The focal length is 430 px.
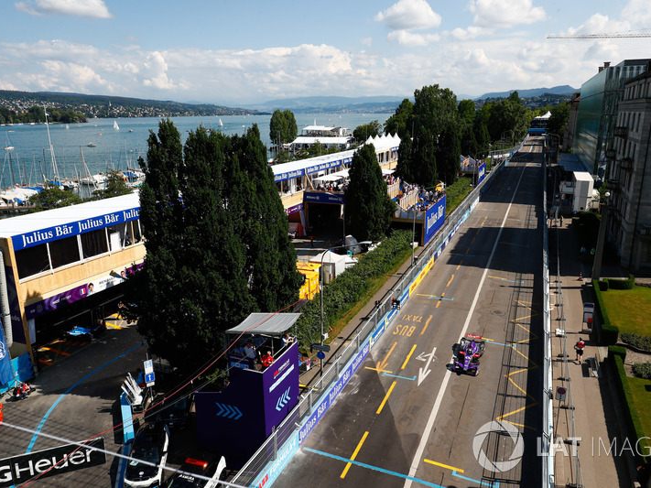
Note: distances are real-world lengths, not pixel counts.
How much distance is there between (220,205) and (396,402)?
533 inches

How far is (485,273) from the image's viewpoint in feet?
134

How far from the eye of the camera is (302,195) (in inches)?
2004

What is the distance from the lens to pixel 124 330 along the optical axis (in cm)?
3067

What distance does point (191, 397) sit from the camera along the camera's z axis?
22.1 meters

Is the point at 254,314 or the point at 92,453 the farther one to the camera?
the point at 254,314

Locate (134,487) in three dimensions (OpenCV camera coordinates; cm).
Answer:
(-713, 907, 1626)

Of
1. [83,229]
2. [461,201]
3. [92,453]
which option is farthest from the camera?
[461,201]

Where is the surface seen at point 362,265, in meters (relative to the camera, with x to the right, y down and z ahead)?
(3.00, 1.80, 35.73)

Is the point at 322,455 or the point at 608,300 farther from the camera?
the point at 608,300

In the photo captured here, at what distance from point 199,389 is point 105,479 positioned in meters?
4.87

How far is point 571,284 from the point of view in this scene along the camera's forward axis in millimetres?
38469

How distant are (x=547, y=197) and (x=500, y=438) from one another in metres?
65.4

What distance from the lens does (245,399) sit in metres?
17.8

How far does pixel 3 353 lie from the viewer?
2309cm

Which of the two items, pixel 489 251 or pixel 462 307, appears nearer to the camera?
pixel 462 307

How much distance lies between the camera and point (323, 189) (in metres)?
52.3

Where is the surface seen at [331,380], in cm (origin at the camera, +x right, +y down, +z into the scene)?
(33, 712, 2269)

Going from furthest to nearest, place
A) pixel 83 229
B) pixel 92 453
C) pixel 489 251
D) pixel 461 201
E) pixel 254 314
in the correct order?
pixel 461 201, pixel 489 251, pixel 83 229, pixel 254 314, pixel 92 453

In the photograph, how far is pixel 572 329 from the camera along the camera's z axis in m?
30.6

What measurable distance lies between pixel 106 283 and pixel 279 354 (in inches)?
629

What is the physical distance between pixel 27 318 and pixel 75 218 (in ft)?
21.7

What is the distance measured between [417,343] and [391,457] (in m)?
10.6
